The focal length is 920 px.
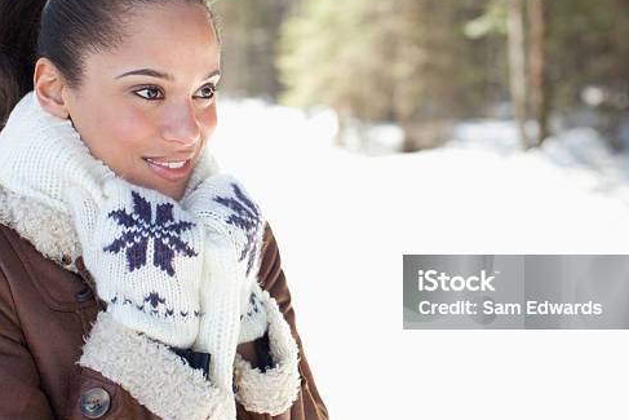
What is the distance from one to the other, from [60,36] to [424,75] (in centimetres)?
1166

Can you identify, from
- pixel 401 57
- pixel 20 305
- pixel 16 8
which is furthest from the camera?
pixel 401 57

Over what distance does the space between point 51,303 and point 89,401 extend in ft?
0.44

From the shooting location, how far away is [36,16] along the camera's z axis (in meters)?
1.35

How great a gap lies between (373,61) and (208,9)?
11.7 meters

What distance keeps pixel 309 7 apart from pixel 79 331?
13.1 metres

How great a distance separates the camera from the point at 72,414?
1105 millimetres

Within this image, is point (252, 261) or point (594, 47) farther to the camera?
point (594, 47)

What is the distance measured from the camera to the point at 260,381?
1310 mm

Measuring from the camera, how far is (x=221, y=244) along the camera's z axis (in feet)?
3.91

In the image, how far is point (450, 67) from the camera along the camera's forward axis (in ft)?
41.5

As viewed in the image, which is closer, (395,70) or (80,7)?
(80,7)

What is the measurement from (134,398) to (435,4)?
11.8 m

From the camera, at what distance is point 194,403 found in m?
1.14

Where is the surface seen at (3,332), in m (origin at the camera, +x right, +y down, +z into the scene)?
(-0.37, 0.15, 1.10)

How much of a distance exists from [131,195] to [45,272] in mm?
143

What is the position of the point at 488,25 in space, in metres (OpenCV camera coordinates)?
(2.20, -2.33, 11.48)

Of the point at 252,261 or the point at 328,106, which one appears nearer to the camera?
the point at 252,261

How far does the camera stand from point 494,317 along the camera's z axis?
11.6 feet

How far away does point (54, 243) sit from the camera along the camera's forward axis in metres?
1.16

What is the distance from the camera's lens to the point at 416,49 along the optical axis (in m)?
12.5

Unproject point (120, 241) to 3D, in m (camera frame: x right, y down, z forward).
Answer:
(-0.24, 0.04, 1.13)

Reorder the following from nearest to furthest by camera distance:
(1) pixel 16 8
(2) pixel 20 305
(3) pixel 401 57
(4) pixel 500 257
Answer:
(2) pixel 20 305 < (1) pixel 16 8 < (4) pixel 500 257 < (3) pixel 401 57
